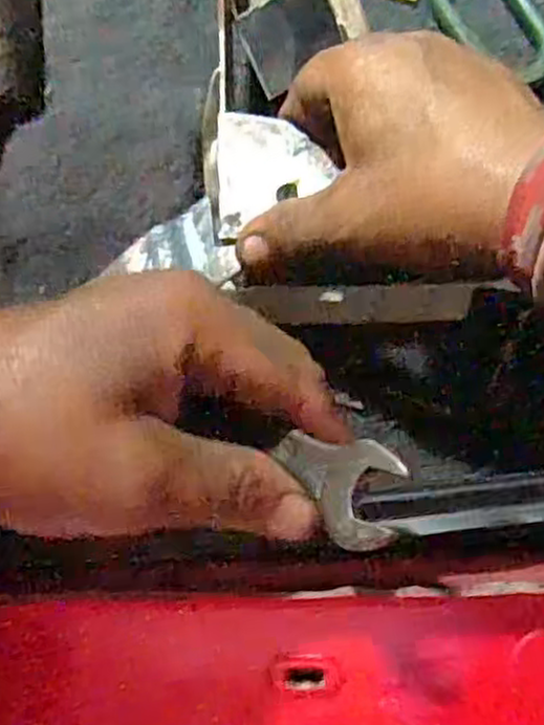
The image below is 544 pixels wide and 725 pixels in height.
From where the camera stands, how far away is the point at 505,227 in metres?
0.228

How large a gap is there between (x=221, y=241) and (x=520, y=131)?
129mm

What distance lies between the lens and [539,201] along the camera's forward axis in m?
0.220

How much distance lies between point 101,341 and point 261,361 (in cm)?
4.6

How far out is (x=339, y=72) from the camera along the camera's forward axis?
0.896 ft

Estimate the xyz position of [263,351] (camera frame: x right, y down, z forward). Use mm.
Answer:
(-2, -3, 225)

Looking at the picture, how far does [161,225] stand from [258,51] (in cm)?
10.8

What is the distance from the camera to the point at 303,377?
0.760 feet

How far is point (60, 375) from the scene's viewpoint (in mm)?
198

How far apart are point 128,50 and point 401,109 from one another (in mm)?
184

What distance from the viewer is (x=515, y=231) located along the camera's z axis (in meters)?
0.226

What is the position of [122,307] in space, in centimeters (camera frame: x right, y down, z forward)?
(-3.9, -1.4, 20.9)

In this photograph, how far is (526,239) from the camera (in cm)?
22.4

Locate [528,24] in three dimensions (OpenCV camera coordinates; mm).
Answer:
(127, -165, 387)

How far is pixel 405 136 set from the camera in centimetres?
24.8

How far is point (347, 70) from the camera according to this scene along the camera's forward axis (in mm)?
271

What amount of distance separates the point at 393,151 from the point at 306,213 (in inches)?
1.70
